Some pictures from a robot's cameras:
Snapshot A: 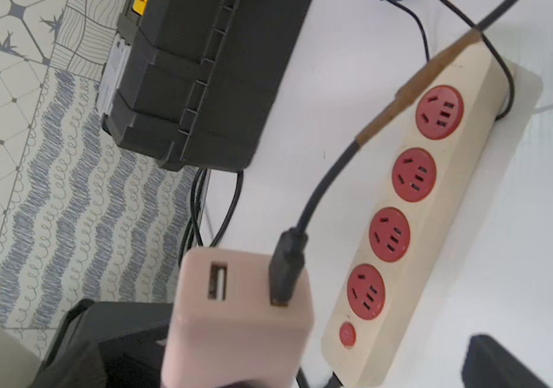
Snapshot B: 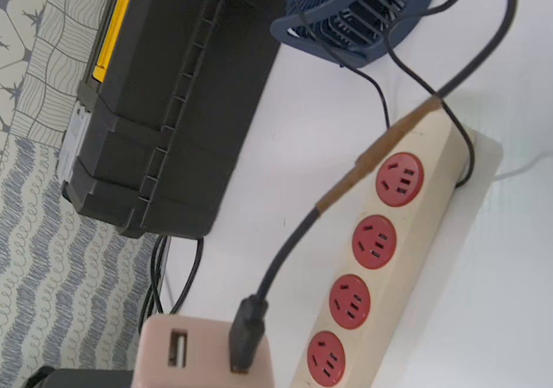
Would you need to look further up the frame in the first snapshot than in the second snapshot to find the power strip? Yes.
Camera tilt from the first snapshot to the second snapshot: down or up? Up.
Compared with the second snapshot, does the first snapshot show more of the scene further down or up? Down.
